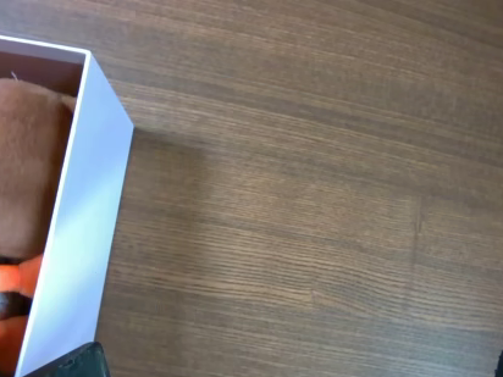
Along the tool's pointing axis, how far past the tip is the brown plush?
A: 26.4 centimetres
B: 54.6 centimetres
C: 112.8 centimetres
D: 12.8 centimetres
D
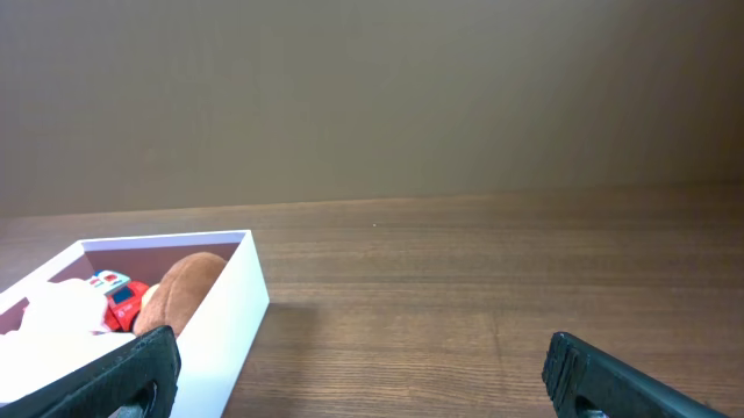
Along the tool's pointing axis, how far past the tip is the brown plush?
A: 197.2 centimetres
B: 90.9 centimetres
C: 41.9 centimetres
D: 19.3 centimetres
D
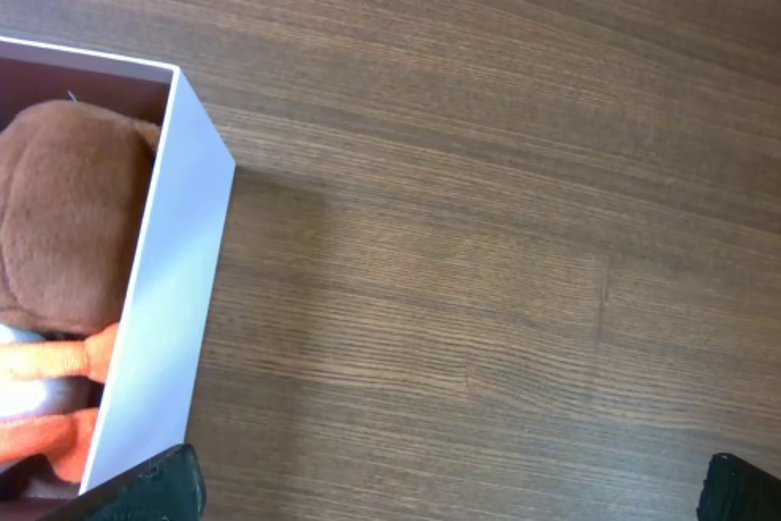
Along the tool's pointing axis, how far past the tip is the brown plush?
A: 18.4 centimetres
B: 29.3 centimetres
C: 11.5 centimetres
C
